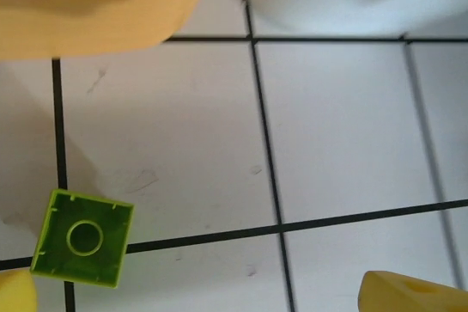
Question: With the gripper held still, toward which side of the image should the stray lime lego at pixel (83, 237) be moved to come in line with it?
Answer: right

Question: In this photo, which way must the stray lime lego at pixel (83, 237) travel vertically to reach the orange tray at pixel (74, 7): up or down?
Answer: up

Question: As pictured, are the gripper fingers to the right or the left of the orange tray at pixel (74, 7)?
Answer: right

